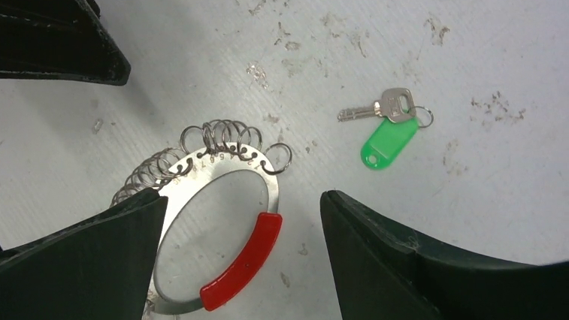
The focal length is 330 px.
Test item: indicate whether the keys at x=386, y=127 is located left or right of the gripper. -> Right
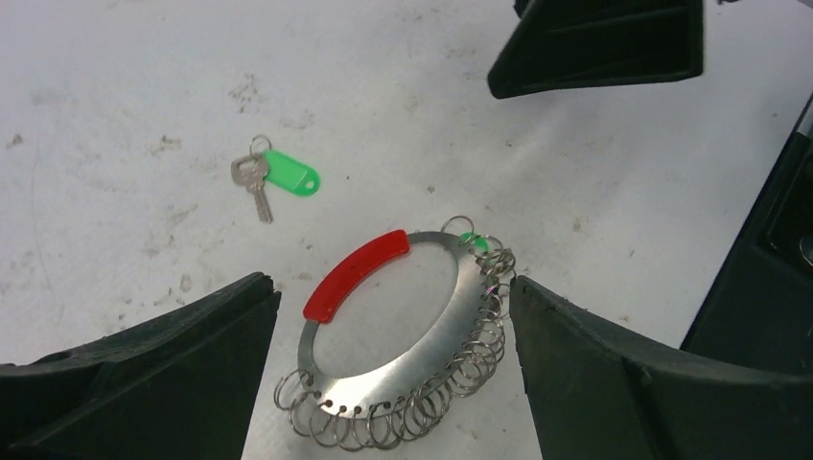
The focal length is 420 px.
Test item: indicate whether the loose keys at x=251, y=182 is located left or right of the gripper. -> Left
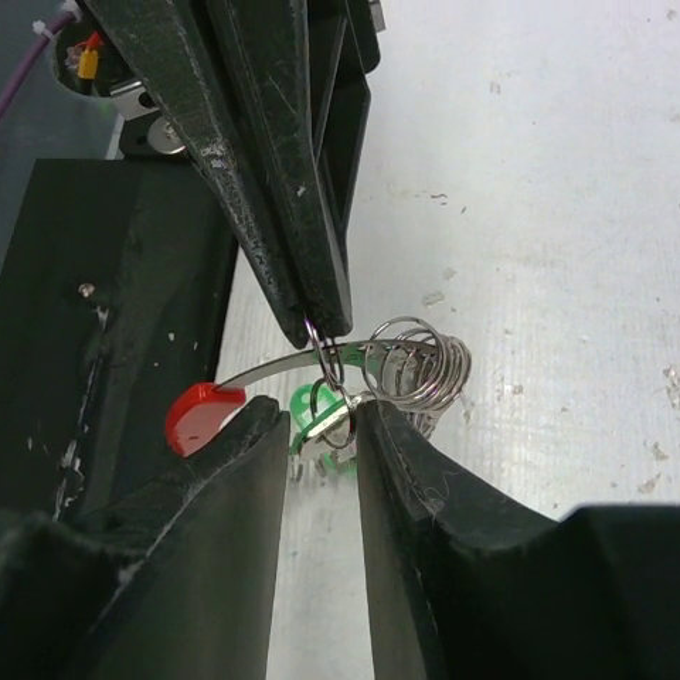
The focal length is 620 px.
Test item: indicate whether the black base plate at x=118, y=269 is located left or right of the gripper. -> Left
